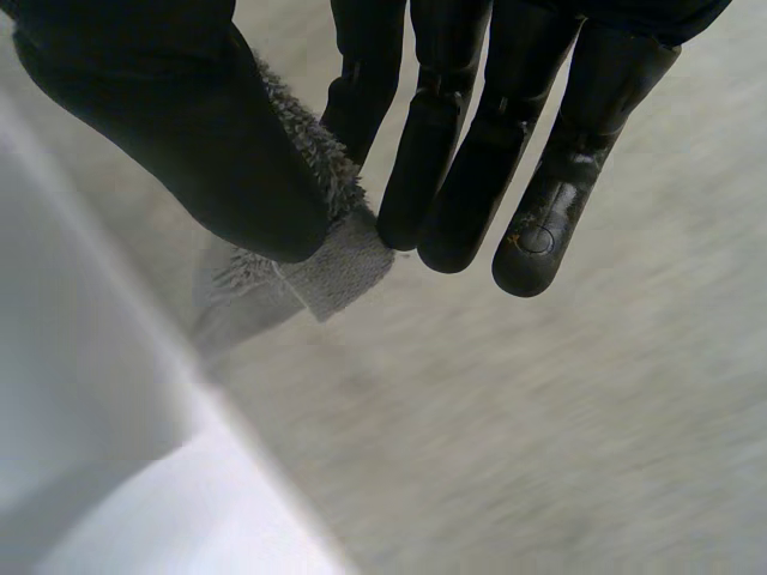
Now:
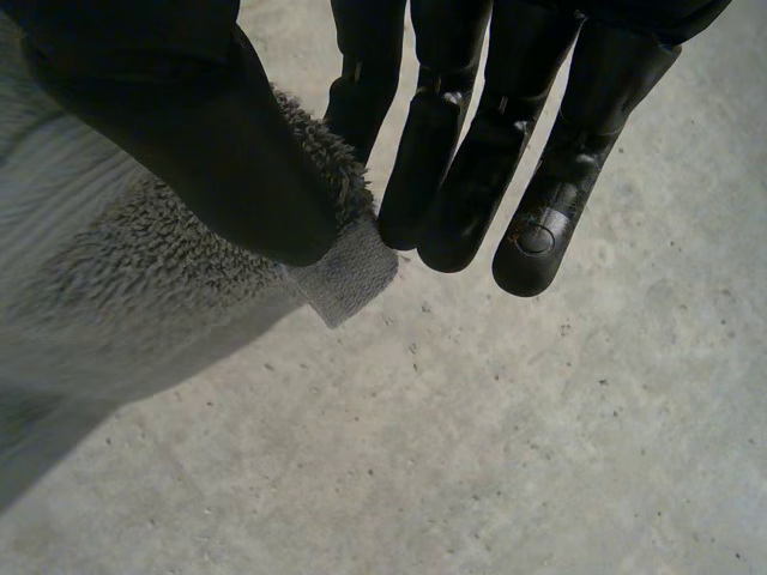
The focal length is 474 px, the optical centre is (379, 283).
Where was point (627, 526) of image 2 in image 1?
out of view
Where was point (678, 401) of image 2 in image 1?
out of view
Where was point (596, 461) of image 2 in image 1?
out of view
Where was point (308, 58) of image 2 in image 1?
out of view
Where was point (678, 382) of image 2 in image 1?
out of view
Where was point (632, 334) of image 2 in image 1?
out of view
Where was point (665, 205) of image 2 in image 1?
out of view
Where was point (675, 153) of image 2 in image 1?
out of view
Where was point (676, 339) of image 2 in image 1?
out of view
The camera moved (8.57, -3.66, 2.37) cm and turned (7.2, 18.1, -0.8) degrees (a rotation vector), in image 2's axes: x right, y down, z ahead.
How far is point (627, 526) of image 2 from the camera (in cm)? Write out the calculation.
Same point in image 1: out of view, so can't triangulate
Estimated depth: about 38.1 cm
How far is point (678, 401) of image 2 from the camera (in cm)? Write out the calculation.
Same point in image 1: out of view, so can't triangulate
Estimated depth: about 40.4 cm
